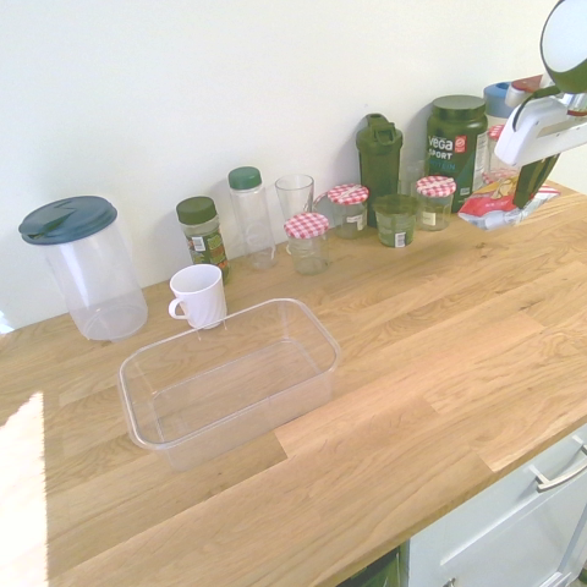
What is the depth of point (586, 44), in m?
0.437
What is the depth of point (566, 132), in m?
0.639
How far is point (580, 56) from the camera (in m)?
0.445
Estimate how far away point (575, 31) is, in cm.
44.1
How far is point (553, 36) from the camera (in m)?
0.463
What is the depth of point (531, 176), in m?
0.695
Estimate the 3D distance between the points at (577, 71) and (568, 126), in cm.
19.3
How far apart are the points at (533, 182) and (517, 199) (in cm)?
4.7
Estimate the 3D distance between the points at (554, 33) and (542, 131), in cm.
16.1
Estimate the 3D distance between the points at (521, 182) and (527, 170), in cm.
2.5
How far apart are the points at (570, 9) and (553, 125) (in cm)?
18.4
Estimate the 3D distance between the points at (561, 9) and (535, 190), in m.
0.295
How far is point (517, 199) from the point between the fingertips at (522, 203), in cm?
1.1
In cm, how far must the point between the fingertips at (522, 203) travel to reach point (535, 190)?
3.4
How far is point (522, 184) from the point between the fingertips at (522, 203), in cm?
3.9
